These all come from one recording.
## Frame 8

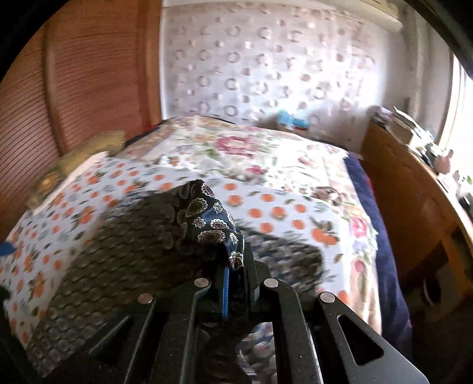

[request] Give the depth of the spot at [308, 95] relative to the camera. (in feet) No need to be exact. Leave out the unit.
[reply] 5
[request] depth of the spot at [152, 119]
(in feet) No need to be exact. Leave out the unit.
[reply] 4
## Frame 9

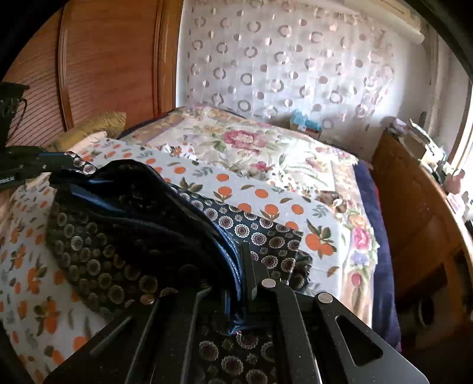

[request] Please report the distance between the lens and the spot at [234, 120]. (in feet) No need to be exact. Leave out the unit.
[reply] 4
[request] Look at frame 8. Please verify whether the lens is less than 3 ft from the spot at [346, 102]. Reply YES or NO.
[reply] NO
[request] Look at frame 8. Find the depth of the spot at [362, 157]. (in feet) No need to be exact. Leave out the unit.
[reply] 5
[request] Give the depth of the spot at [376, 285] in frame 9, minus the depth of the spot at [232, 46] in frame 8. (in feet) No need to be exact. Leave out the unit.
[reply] -3
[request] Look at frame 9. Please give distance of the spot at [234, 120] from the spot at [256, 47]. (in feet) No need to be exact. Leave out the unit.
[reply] 3
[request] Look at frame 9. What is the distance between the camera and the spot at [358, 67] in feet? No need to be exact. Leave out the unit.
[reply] 4
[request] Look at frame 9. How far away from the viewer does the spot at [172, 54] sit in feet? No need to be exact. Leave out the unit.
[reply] 5
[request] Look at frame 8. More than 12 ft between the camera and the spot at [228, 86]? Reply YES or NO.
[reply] NO
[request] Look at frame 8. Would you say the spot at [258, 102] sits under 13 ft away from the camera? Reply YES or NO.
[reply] YES
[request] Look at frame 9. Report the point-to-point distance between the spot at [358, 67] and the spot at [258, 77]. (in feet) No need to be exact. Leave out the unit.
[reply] 3
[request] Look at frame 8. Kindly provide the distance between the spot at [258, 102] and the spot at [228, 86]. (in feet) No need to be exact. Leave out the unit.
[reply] 1
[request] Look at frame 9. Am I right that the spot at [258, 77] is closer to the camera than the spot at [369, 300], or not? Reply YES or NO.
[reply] NO
